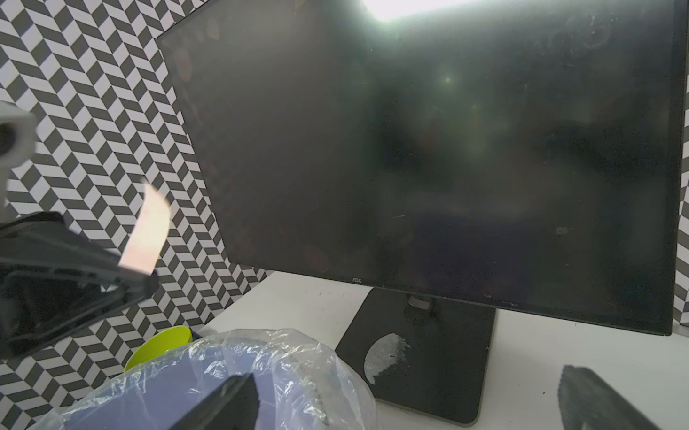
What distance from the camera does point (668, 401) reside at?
34.5 cm

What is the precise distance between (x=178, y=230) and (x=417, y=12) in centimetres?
62.9

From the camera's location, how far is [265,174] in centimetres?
43.5

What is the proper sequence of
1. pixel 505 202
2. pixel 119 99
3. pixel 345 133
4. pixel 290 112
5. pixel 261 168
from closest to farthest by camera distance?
pixel 505 202 < pixel 345 133 < pixel 290 112 < pixel 261 168 < pixel 119 99

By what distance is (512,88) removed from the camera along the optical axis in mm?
223

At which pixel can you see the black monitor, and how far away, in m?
(448, 128), 0.263 m

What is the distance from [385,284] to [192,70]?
0.38 meters

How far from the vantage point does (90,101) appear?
56.5 centimetres

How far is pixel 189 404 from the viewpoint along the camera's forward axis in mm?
267

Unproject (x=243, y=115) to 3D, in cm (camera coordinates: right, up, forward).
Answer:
(-13.0, 12.3, 42.1)

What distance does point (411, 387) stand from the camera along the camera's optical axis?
444mm

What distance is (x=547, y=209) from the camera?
0.24 metres

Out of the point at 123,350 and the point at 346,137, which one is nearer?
the point at 346,137

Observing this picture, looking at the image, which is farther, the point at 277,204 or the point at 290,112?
the point at 277,204

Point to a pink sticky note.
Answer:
(148, 229)

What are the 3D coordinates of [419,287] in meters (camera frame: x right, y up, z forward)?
(0.084, -0.074, 0.345)

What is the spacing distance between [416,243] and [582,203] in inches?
5.92

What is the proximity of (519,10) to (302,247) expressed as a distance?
1.133 feet

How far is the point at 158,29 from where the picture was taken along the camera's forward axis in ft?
2.00
